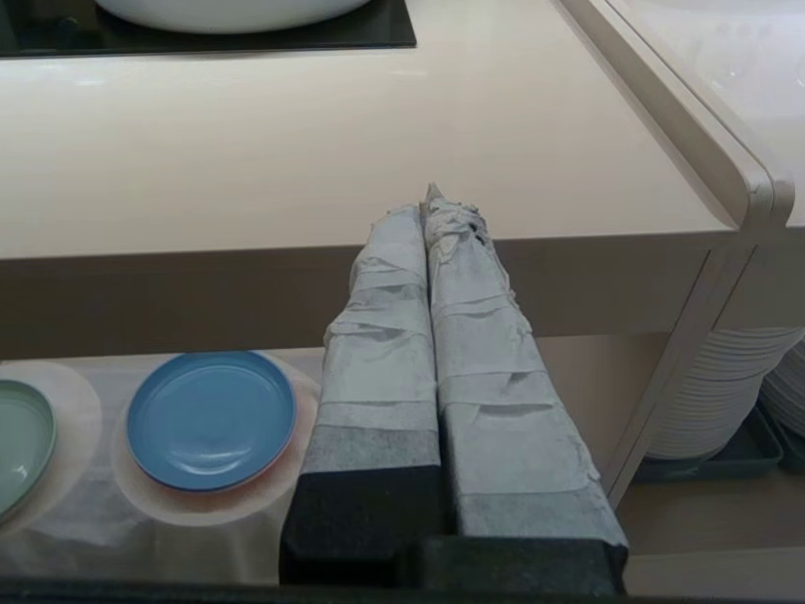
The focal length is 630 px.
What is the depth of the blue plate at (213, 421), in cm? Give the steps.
Physical size ~ 19.1 cm
Edges: (126, 425), (294, 418)
Size in pixels = sqrt((294 - 126)**2 + (425 - 418)**2) = 168 px
Depth = focal length * physical size / size in pixels = 630 * 19.1 / 168 = 71.6 cm
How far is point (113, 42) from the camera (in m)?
0.564
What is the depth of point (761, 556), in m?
0.756
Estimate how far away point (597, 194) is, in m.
0.393
